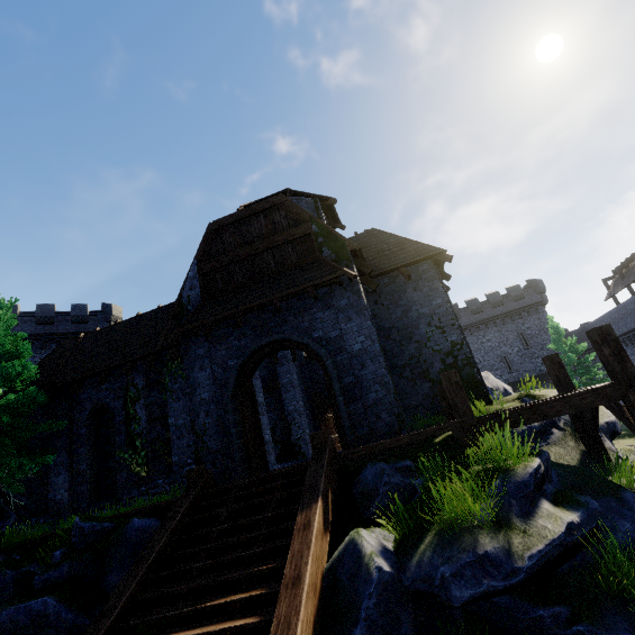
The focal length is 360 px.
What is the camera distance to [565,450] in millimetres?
8982

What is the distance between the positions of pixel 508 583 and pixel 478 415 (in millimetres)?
6960

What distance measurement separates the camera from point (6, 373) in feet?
46.8

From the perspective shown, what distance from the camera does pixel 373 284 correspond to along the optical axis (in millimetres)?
13471

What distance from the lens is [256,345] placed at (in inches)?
449

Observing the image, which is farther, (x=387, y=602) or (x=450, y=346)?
(x=450, y=346)

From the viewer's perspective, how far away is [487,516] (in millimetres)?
4639

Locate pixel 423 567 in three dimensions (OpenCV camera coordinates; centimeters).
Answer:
(135, 316, 459)

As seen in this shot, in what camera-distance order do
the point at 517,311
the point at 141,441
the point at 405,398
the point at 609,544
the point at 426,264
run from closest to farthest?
1. the point at 609,544
2. the point at 405,398
3. the point at 426,264
4. the point at 141,441
5. the point at 517,311

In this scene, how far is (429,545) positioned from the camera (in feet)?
15.7

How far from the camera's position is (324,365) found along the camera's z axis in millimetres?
10943

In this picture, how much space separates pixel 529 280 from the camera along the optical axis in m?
42.7

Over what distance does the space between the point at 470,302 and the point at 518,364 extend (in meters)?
8.92

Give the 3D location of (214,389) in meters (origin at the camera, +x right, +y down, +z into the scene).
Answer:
(-3.28, 2.28, 11.65)

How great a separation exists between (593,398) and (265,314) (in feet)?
29.0

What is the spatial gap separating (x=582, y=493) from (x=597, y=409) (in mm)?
3585

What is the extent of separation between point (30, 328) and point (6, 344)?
69.4ft

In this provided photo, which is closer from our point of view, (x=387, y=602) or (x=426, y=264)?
(x=387, y=602)

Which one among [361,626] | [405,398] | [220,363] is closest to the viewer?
[361,626]

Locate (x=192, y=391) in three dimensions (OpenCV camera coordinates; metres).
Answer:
(-4.01, 2.39, 11.83)

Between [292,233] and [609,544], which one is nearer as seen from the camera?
[609,544]

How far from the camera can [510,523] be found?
185 inches

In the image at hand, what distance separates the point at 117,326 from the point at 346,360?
1407 cm
